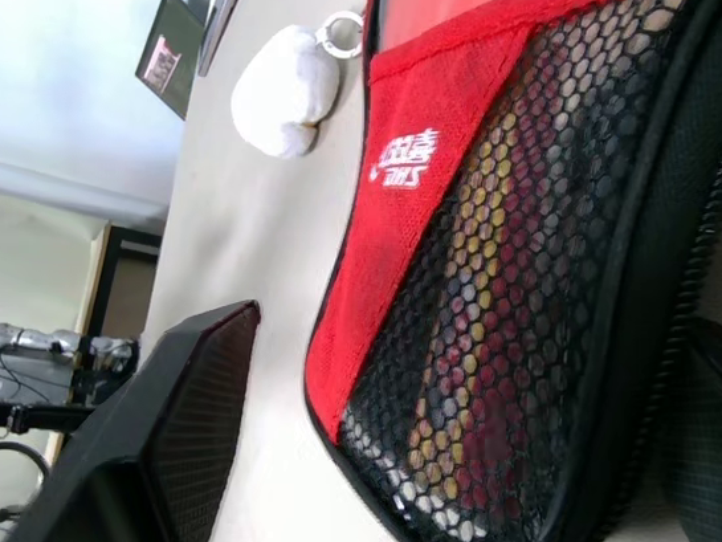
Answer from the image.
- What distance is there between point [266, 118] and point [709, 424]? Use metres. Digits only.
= 0.231
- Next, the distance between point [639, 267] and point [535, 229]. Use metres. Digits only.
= 0.023
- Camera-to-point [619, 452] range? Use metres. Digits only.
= 0.077
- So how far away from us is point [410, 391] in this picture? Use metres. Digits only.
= 0.121
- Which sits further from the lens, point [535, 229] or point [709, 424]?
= point [535, 229]
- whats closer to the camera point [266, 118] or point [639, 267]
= point [639, 267]
